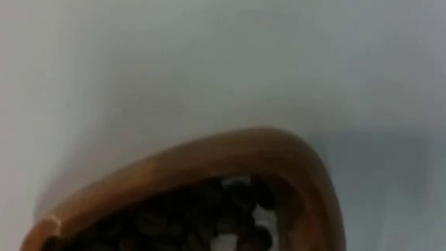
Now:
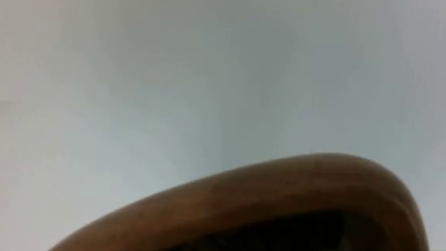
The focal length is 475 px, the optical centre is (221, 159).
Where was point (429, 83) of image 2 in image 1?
out of view
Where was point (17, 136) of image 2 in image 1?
out of view
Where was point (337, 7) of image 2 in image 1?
out of view
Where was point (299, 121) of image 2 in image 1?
out of view
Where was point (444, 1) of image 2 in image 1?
out of view
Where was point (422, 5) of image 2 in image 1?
out of view
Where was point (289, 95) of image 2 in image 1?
out of view
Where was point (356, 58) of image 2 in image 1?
out of view
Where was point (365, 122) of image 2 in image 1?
out of view
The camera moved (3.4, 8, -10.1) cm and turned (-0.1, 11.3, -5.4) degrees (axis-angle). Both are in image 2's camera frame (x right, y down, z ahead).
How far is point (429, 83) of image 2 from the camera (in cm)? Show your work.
Same point in image 1: out of view, so can't triangulate
Depth ≈ 29.0 cm
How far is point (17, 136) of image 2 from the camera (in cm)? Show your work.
Same point in image 1: out of view, so can't triangulate
Depth ≈ 26.0 cm
